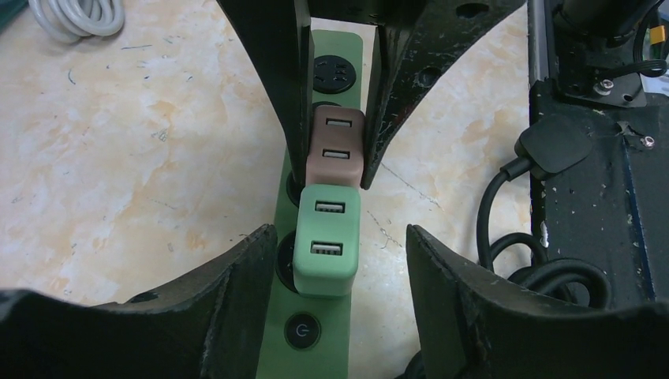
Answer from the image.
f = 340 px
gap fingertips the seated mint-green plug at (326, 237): 1.7 centimeters
